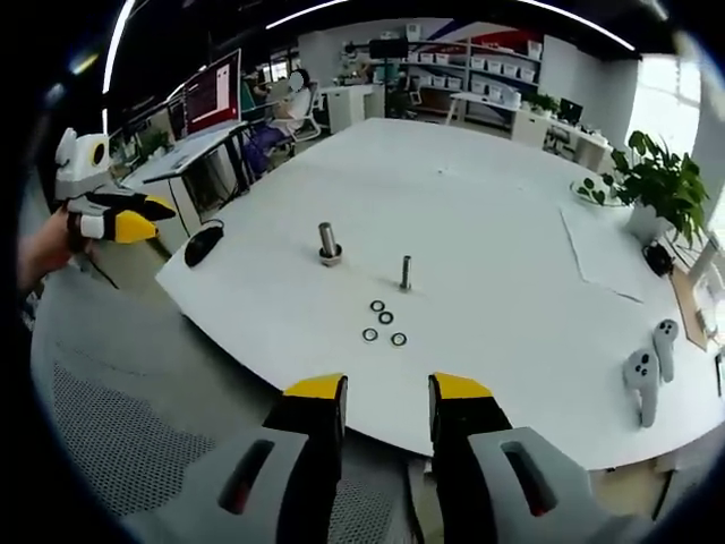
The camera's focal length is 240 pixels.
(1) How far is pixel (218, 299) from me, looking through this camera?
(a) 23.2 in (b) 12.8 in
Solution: b
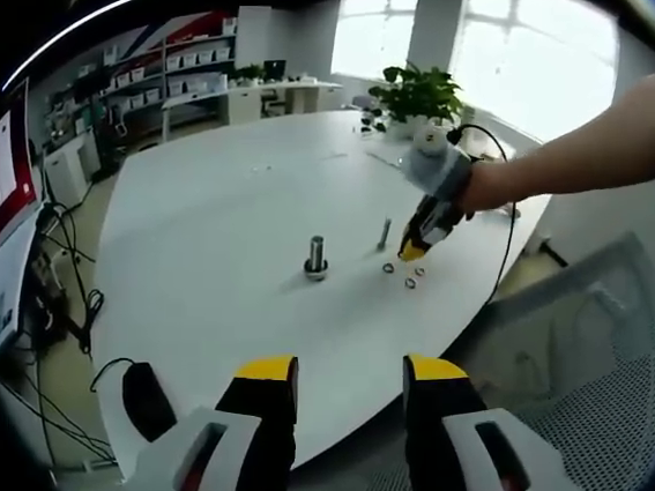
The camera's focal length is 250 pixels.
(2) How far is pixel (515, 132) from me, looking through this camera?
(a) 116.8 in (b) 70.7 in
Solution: b
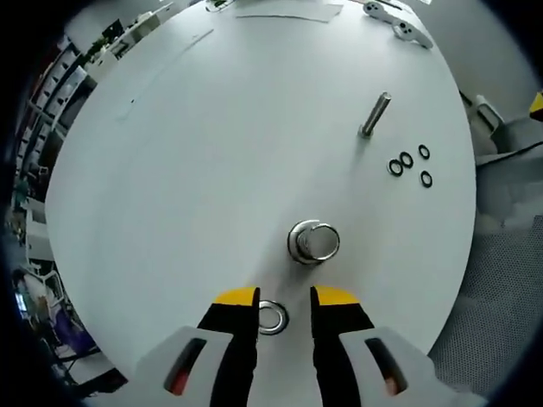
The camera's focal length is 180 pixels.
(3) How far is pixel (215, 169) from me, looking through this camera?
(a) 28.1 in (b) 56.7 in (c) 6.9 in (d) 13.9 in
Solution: c
